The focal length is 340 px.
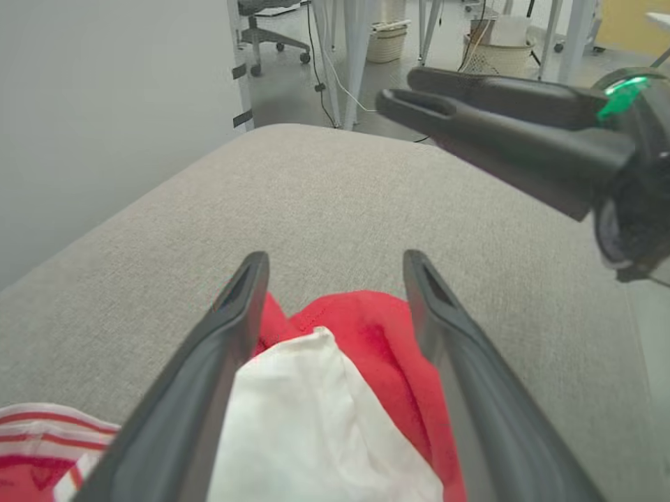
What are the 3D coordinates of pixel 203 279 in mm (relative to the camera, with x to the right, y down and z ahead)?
(-104, 22, 266)

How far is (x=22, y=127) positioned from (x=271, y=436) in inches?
19.20

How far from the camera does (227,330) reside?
7.5cm

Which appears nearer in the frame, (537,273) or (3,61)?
(537,273)

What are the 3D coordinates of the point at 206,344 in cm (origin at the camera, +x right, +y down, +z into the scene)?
(-2.7, 2.0, 7.1)

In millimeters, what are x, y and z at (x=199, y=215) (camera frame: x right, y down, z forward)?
(-136, -36, 338)

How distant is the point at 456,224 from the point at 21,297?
38.3 centimetres

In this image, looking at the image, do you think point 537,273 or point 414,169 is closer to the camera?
point 537,273

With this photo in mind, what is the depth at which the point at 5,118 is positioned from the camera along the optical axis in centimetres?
36.6

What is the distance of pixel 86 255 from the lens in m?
0.300

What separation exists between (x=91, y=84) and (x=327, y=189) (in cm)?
36.9

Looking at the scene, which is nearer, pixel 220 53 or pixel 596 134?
pixel 596 134

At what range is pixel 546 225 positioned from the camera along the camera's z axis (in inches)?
13.41

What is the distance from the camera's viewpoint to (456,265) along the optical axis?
0.943ft

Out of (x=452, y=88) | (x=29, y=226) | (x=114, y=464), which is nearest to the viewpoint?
(x=114, y=464)

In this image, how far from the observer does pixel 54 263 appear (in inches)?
11.60

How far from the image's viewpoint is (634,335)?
24.8 cm

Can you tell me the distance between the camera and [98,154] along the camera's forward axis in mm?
480

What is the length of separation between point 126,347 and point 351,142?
1.258 ft

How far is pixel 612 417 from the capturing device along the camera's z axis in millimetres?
204

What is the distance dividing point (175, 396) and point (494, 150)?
10.9 centimetres

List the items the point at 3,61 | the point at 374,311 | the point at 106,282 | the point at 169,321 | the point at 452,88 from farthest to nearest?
the point at 3,61 > the point at 106,282 > the point at 169,321 > the point at 374,311 > the point at 452,88

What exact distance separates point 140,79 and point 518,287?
57.7 cm
